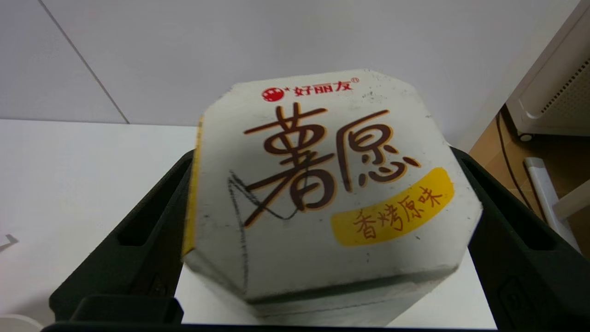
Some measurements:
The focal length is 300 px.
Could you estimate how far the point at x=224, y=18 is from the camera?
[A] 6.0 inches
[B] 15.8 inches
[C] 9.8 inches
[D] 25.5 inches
C
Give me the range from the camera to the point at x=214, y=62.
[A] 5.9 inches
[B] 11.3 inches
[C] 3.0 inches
B
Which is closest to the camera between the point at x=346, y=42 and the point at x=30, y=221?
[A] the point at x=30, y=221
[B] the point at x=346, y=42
B
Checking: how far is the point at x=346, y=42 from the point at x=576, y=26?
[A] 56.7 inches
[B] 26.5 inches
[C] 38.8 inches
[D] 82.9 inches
C
